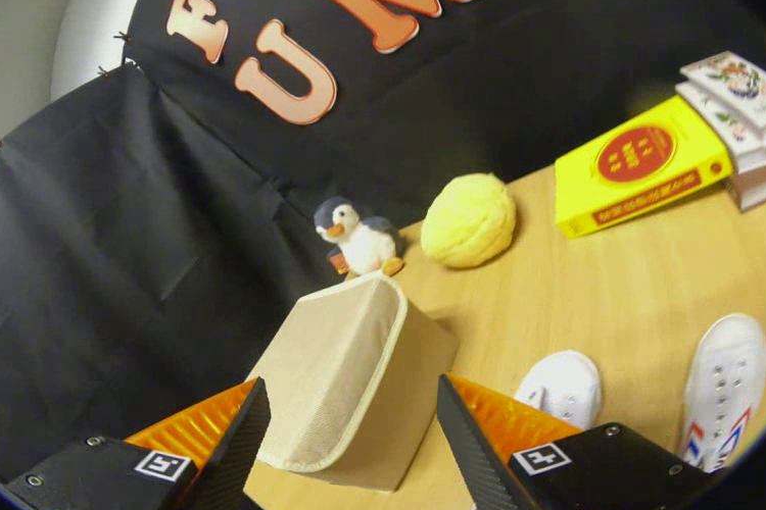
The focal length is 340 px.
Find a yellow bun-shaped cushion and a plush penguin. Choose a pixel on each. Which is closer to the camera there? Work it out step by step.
Yellow bun-shaped cushion: at (468, 225), depth ≈ 47.6 cm
Plush penguin: at (368, 239), depth ≈ 68.8 cm
Comparison: 47.6 < 68.8
Closer: yellow bun-shaped cushion
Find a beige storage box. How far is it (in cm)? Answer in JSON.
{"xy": [360, 353], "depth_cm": 30.1}
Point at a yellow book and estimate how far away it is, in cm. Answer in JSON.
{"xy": [613, 167], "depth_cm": 35.1}
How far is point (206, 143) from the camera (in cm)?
105.5
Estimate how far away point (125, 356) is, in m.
0.765
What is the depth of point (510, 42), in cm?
46.1
